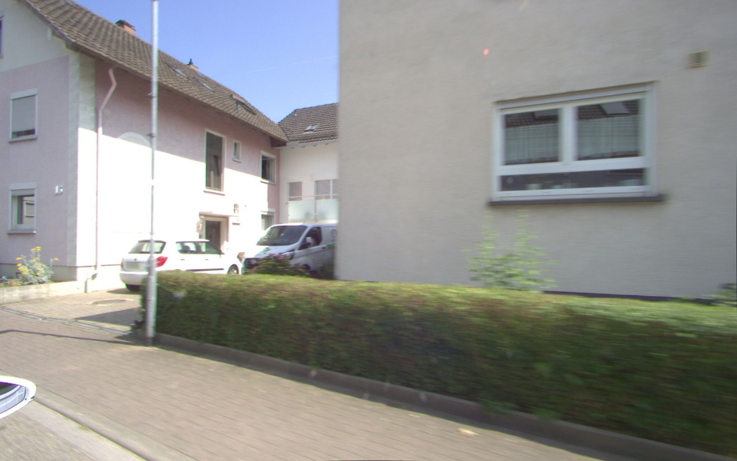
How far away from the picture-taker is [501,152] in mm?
5032

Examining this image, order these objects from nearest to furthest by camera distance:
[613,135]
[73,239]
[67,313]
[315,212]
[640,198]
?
[640,198]
[613,135]
[67,313]
[73,239]
[315,212]

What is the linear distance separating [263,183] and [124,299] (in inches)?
382

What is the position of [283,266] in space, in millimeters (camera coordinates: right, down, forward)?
(-1850, 591, 8146)

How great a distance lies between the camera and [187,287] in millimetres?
5076

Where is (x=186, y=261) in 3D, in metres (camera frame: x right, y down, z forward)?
(-5.27, 0.67, 10.90)

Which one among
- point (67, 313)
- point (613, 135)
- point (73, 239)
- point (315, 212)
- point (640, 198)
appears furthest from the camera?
point (315, 212)

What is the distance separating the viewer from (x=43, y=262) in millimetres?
10714

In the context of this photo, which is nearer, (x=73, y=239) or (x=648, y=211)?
(x=648, y=211)

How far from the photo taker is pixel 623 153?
15.0ft

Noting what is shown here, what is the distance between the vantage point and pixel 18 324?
6.72m

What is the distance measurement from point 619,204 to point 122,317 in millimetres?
8414

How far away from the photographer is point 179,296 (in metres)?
5.15

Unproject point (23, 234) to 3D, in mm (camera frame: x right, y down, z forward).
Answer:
(-10268, -80, 11188)

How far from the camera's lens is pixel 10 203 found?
11.4m

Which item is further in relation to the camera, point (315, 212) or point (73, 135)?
point (315, 212)

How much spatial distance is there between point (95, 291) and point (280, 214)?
384 inches

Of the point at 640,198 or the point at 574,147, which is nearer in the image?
the point at 640,198

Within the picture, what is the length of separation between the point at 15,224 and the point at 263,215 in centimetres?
893

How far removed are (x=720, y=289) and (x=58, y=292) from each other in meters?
13.3

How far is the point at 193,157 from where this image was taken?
556 inches

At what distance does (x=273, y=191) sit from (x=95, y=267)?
9201 mm

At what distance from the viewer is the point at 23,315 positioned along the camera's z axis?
7.62 metres
